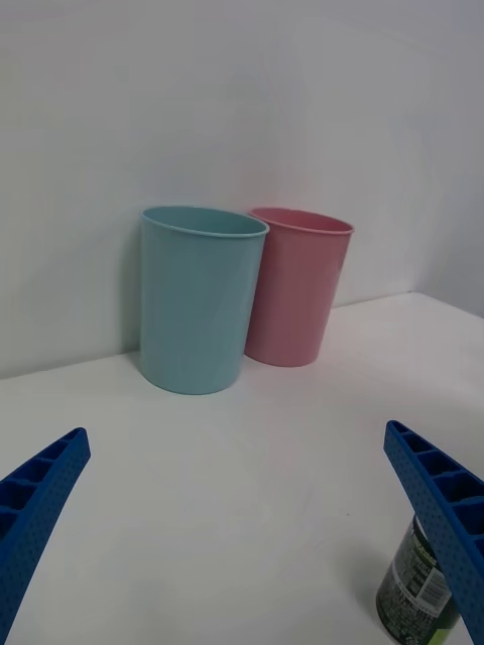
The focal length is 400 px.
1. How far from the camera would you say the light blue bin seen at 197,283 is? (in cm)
46.8 centimetres.
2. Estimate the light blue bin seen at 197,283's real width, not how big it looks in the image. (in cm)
14.5 centimetres.
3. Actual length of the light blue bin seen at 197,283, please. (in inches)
10.5 inches.
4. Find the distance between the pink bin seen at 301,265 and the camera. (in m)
0.565 metres.
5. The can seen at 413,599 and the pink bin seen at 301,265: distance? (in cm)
40.2 centimetres.
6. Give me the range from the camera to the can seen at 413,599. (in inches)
10.8 inches.
